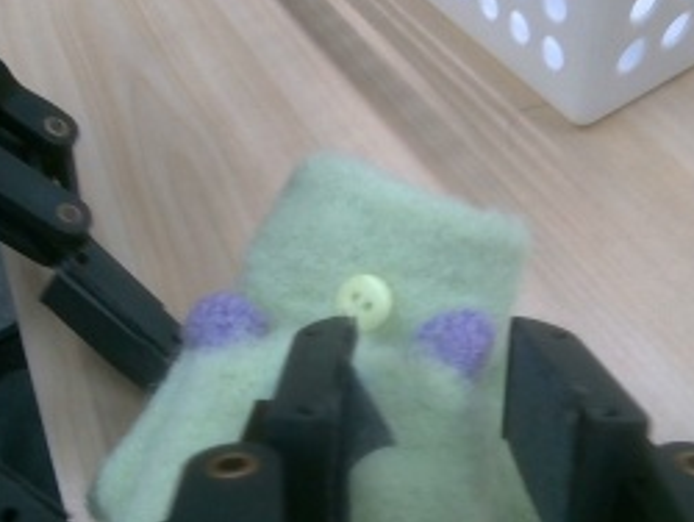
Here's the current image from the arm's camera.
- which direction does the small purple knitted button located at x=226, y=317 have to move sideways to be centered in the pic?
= right
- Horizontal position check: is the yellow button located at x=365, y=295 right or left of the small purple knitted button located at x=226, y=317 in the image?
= right
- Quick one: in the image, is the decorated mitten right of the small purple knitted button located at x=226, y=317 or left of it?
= right
